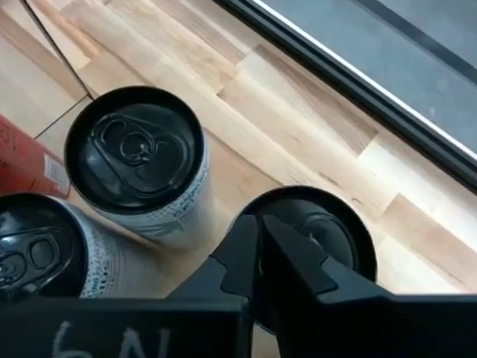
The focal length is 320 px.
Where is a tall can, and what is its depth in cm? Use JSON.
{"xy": [137, 152], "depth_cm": 12.5}
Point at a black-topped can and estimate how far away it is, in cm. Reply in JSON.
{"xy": [307, 208], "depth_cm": 12.1}
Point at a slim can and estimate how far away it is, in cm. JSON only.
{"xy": [24, 250], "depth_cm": 11.2}
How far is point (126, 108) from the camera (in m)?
0.13
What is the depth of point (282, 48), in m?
0.38
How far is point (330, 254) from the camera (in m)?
0.12
